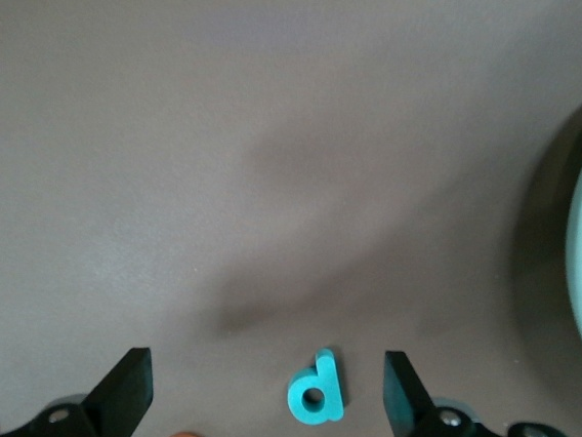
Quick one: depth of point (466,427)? 10.1 centimeters
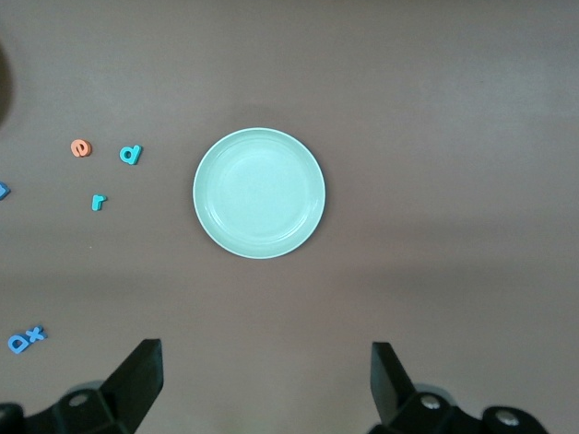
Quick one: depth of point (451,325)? 60.3 centimeters
